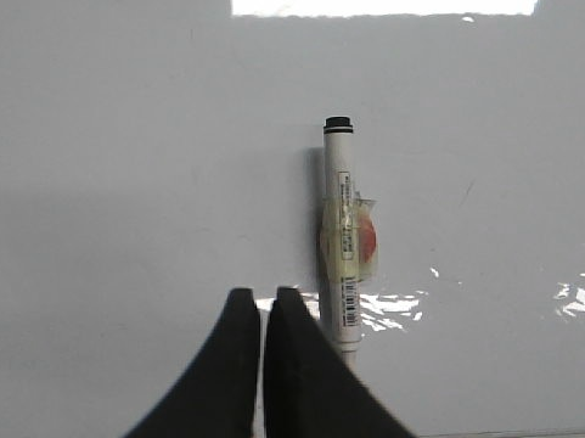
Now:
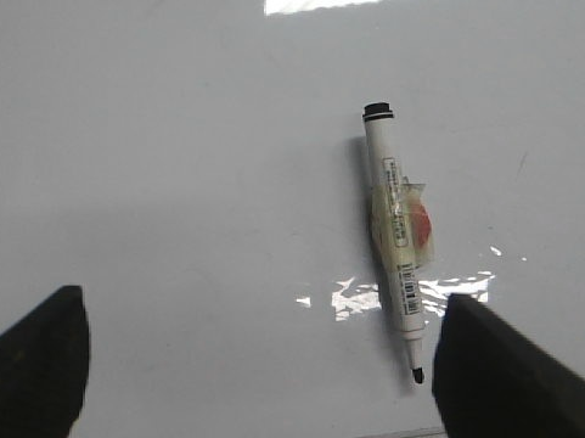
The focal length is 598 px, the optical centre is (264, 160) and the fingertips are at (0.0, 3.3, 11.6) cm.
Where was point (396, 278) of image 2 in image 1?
[339, 289]
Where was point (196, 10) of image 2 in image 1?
[167, 2]
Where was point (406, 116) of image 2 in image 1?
[366, 132]
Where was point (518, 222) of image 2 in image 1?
[459, 246]
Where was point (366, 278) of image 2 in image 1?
[309, 286]
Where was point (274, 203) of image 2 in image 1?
[226, 204]
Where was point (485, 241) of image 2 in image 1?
[426, 262]
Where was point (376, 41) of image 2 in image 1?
[343, 56]
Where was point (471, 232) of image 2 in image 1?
[414, 252]
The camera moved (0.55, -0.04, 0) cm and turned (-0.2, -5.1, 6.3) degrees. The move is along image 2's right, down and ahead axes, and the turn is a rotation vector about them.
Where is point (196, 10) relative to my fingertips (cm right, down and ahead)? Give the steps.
In image 1: (167, 2)
Lens distortion: small
Corrected for the turn = (167, 2) rotated by (0.2, 5.1, -6.3) degrees = (204, 10)
Shift in x = 204 - 196 = 8 px, too small to triangulate
Depth by eye ≈ 33.9 cm
Right of the camera = (x - centre x) * depth / focal length = (196 - 264) * 33.9 / 598 = -3.9 cm
Down from the camera = (y - centre y) * depth / focal length = (10 - 160) * 33.9 / 598 = -8.5 cm
Offset = (right, down, depth) - fingertips = (-3.9, -8.5, 33.9) - (0.0, 3.3, 11.6) = (-3.9, -11.8, 22.3) cm
Is that point where the fingertips would close? no
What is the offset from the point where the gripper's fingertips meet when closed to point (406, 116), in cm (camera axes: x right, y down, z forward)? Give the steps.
In image 1: (366, 132)
Lens distortion: small, but the point shifts too little to triangulate reliably
Depth by eye ≈ 33.2 cm
Right of the camera = (x - centre x) * depth / focal length = (406 - 264) * 33.2 / 598 = 7.9 cm
Down from the camera = (y - centre y) * depth / focal length = (116 - 160) * 33.2 / 598 = -2.4 cm
Offset = (right, down, depth) - fingertips = (7.9, -2.4, 33.2) - (0.0, 3.3, 11.6) = (7.9, -5.7, 21.6) cm
Is that point where the fingertips would close? no
